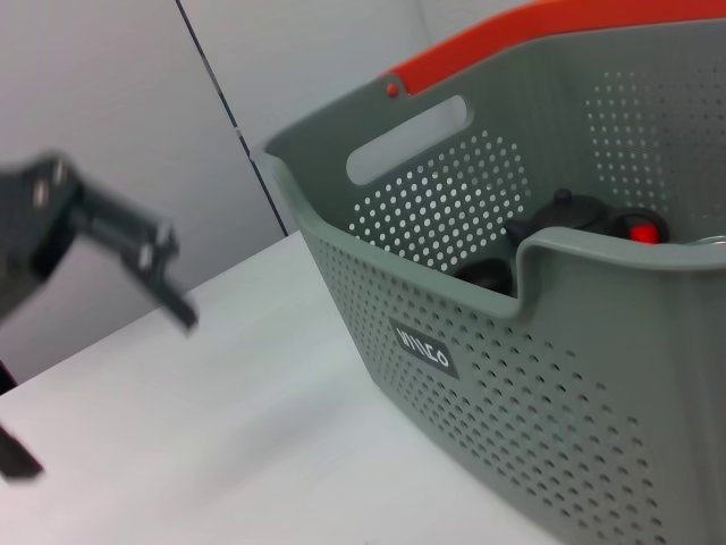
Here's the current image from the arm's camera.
The camera depth at the surface at x=377, y=287 is 14 inches.
The camera depth at the surface at x=599, y=140 is 20 inches.
The camera depth at the surface at x=411, y=44 is 35 inches.
The camera depth at the surface at x=251, y=367 is 23 inches.
The camera depth at the surface at x=497, y=177 is 21 inches.
The camera depth at the surface at x=303, y=338 is 24 inches.
Along the camera's viewing axis, the surface at x=644, y=410 is 9 inches out.
